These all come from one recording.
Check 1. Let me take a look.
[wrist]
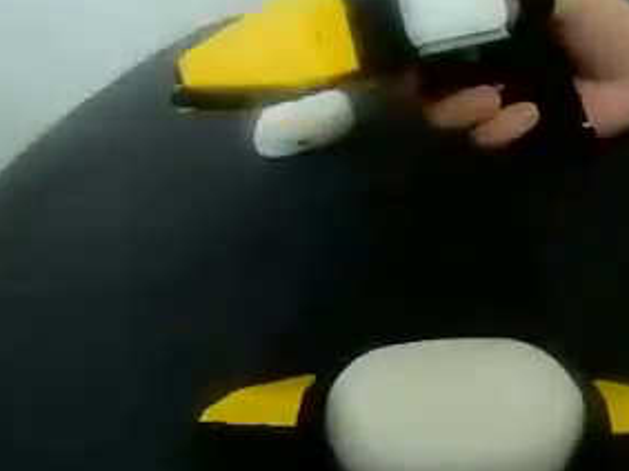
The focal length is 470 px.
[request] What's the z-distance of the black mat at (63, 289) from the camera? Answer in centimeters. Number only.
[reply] 23.5
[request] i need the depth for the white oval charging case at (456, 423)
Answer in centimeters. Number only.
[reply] 8.0
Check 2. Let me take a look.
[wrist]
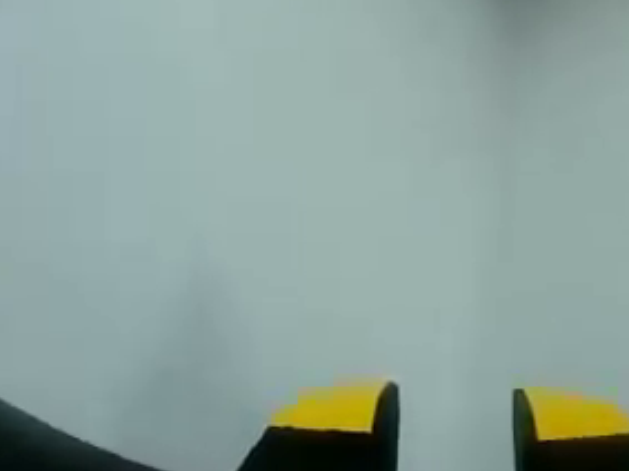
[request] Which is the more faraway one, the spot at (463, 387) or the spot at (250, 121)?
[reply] spot at (463, 387)
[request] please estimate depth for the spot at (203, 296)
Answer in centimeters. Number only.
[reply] 67.7
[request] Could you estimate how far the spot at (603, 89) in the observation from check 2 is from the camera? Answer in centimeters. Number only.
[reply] 89.5
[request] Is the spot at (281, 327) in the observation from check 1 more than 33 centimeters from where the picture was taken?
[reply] No
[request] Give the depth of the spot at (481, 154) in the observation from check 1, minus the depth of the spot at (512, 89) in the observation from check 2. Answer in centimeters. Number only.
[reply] -93.0
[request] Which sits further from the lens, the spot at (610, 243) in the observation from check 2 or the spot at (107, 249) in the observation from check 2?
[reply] spot at (610, 243) in the observation from check 2
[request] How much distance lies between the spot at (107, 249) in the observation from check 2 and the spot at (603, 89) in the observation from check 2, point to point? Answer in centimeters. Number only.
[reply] 105.0
